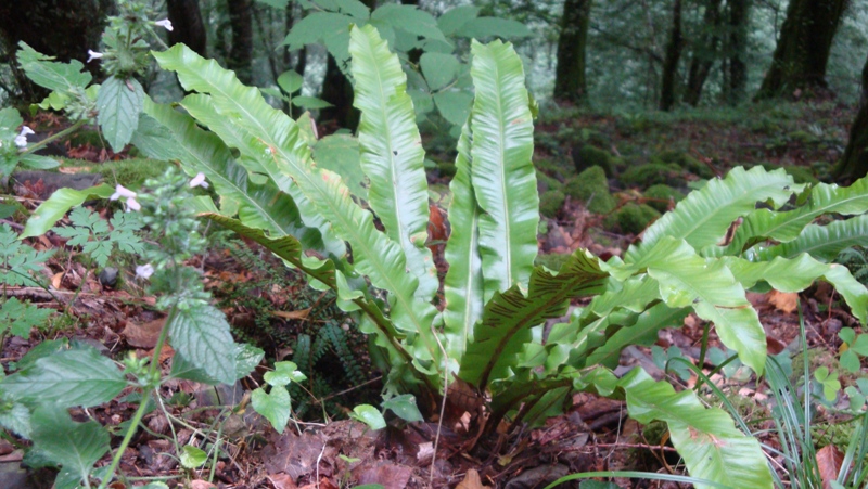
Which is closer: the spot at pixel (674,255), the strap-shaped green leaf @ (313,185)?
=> the spot at pixel (674,255)
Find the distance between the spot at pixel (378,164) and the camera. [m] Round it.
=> approx. 0.77 m
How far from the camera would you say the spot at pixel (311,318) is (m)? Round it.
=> approx. 0.80 m
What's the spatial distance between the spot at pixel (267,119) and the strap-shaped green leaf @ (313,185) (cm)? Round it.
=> approx. 9 cm
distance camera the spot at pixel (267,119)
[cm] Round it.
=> approx. 75 cm
